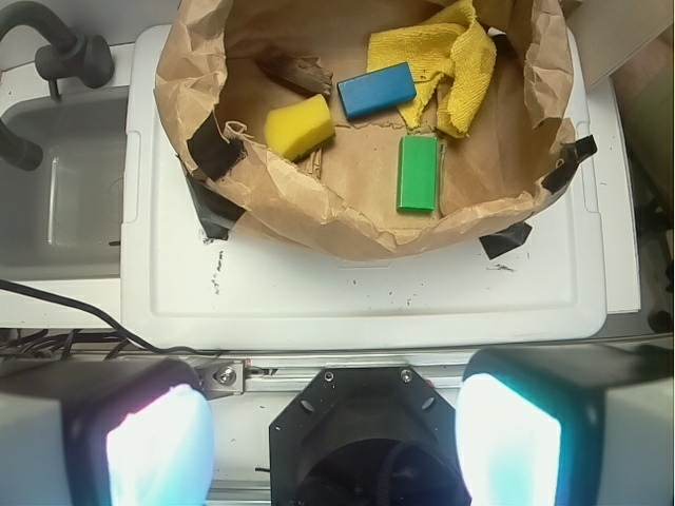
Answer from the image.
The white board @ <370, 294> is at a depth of 11.3 in.
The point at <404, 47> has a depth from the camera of 11.1 in.
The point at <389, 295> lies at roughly 11.3 in from the camera.
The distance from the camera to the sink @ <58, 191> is 12.3 in.
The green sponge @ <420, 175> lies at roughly 11.1 in from the camera.
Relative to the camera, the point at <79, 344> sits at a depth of 11.7 in.
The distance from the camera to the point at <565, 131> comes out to 7.4 in.
